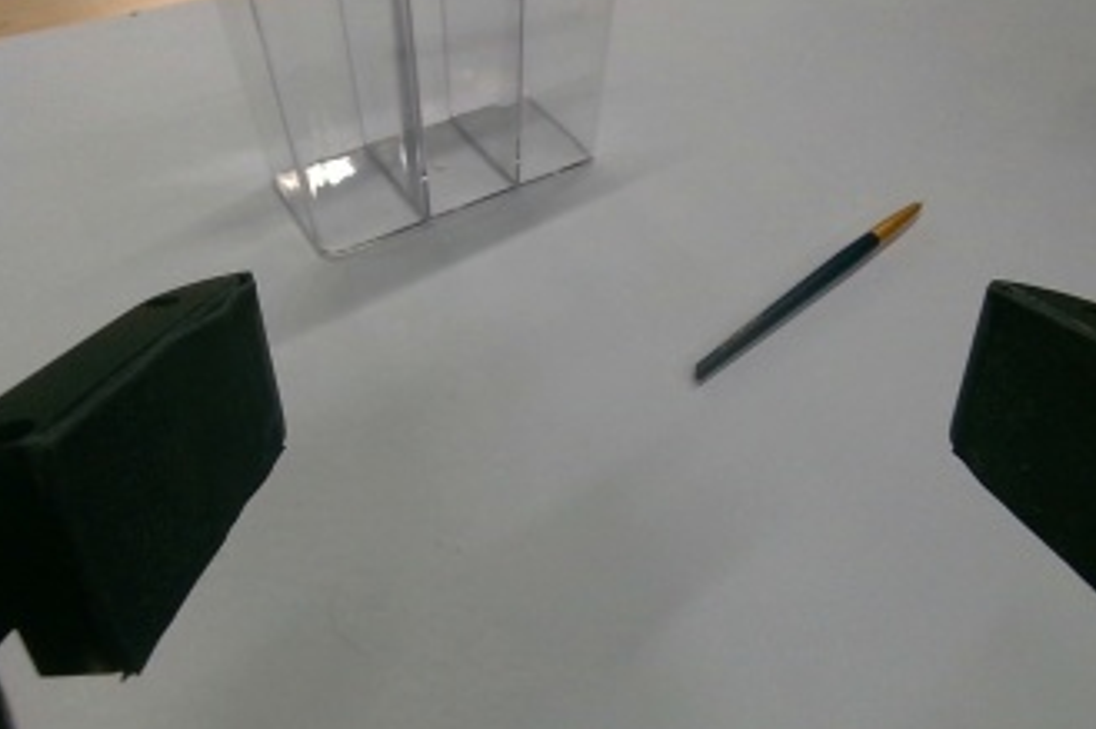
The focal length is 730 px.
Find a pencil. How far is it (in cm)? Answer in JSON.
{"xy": [854, 254], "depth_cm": 28.6}
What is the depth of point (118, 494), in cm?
6.3
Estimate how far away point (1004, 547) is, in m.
0.216
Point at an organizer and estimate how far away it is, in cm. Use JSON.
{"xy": [428, 74], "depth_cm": 23.6}
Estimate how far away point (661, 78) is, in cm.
36.6
